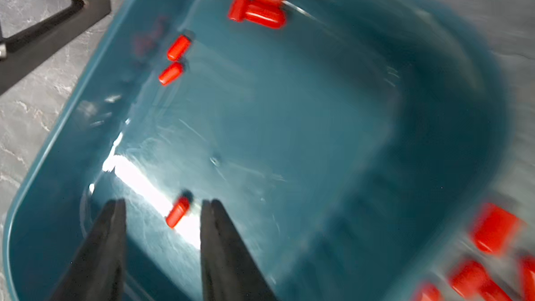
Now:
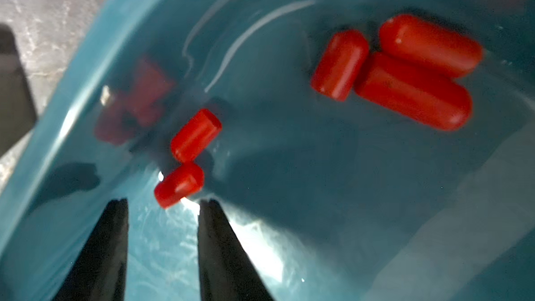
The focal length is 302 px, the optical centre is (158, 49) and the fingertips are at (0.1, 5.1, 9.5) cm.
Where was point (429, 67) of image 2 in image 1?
[269, 4]
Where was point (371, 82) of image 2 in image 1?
[248, 12]
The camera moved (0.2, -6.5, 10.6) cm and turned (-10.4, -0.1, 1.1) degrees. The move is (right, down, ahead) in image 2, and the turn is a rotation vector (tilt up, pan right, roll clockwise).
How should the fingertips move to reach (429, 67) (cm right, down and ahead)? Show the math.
Same point in image 1: (269, 4)
Lens distortion: small
Corrected for the turn = (269, 4) rotated by (10.4, 0.1, -1.1) degrees = (273, -57)
Parallax in x = 273 - 429 = -156 px
Pixels from centre = 273 - 158 = 115 px
Depth = (focal length * move right - pixels from centre * move ahead) / parallax = (302 * 0.2 - 115 * 10.6) / (-156) = (60.4 - 1219) / (-156) = -1158.6 / (-156) = 7.4 cm
Right of the camera = (x - centre x) * depth / focal length = (429 - 158) * 7.4 / 302 = 6.6 cm
Down from the camera = (y - centre y) * depth / focal length = (67 - 49) * 7.4 / 302 = 0.4 cm
From the fingertips = (right, down, depth) - fingertips = (6.6, 0.4, 7.4) - (0.1, 5.1, 9.5) = (6.5, -4.7, -2.1) cm
Between the fingers? no
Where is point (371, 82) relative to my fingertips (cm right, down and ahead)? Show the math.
Same point in image 1: (248, 12)
Lens distortion: small
Corrected for the turn = (248, 12) rotated by (10.4, 0.1, -1.1) degrees = (251, -47)
Parallax in y = -47 - 82 = -129 px
Pixels from centre = -47 - 49 = -96 px
Depth = (focal length * move down - pixels from centre * move ahead) / parallax = (302 * (-6.5) - (-96) * 10.6) / (-129) = (-1963 - (-1017.6)) / (-129) = -945.4 / (-129) = 7.3 cm
Right of the camera = (x - centre x) * depth / focal length = (371 - 158) * 7.3 / 302 = 5.1 cm
Down from the camera = (y - centre y) * depth / focal length = (82 - 49) * 7.3 / 302 = 0.8 cm
From the fingertips = (right, down, depth) - fingertips = (5.1, 0.8, 7.3) - (0.1, 5.1, 9.5) = (5.0, -4.3, -2.2) cm
Between the fingers? no
